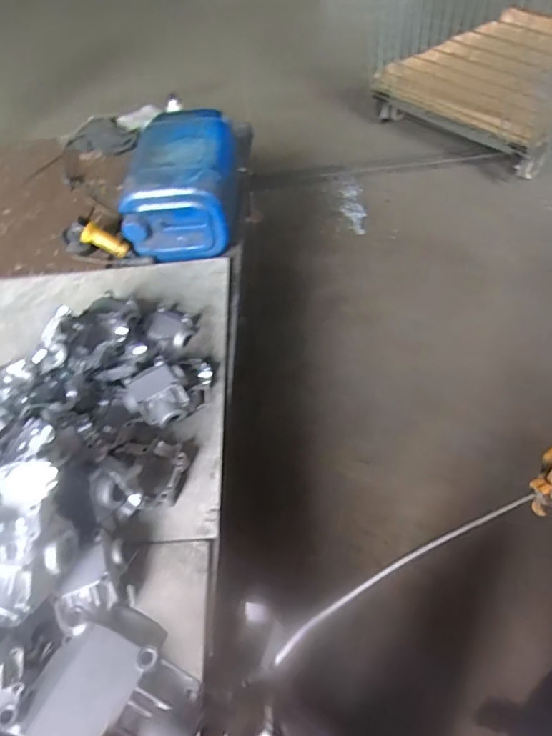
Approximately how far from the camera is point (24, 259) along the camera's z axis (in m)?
1.50

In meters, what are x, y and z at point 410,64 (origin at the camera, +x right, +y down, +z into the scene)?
(0.644, -1.451, 2.251)

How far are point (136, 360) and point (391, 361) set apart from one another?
1.05m

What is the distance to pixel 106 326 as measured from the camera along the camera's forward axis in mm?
1106

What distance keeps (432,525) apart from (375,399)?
1.813 feet

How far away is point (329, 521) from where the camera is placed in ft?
4.47

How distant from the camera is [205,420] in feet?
3.35

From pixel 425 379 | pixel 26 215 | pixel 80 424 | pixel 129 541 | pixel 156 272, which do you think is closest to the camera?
pixel 129 541

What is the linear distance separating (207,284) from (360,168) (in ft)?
4.88

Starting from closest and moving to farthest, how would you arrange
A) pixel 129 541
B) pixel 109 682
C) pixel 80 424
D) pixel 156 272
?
pixel 109 682 → pixel 129 541 → pixel 80 424 → pixel 156 272

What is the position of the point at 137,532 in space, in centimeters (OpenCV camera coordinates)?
(-25.7, 30.6, 87.5)

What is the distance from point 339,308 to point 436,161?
1159 mm

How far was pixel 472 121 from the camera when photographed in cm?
219.3

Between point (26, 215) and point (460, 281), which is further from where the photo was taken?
point (460, 281)

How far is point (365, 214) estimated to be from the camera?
2118 millimetres

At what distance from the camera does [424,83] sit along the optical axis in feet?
7.37

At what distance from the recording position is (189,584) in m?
0.82

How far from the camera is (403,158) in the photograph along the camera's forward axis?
242.3 centimetres

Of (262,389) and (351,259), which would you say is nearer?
(262,389)

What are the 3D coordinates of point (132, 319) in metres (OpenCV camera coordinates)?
(-0.356, -0.120, 1.170)

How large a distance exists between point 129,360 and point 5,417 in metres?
0.30

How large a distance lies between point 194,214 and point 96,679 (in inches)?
43.14

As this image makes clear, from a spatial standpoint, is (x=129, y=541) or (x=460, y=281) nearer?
(x=129, y=541)
